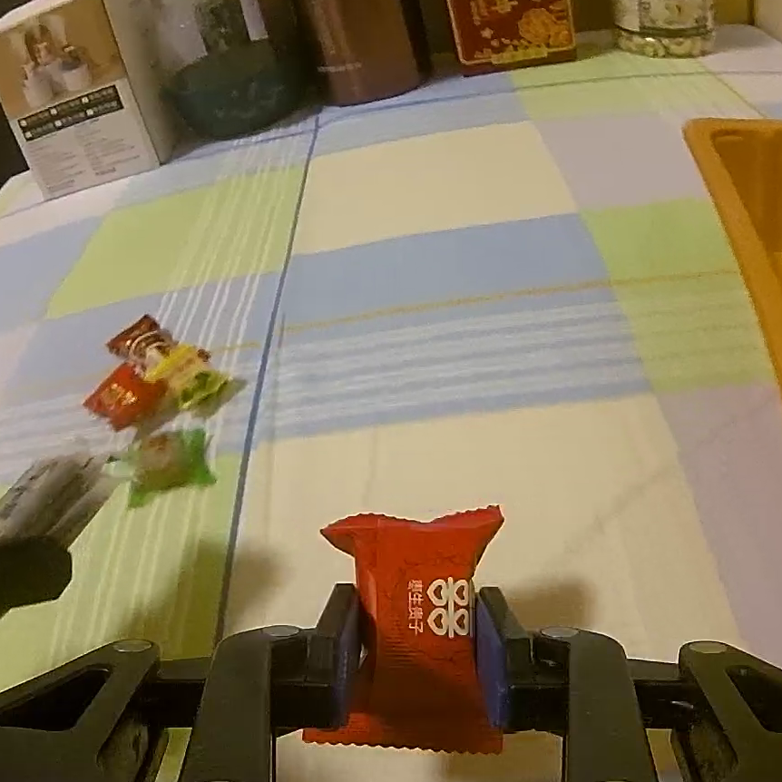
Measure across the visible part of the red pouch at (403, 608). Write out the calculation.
Actual size ~ 4.9 cm
Edges: (403, 520), (403, 747)
Size in pixels = 747 - 520 = 227 px
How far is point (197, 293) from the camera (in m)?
0.393
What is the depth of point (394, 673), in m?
0.133
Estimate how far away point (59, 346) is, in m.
0.387
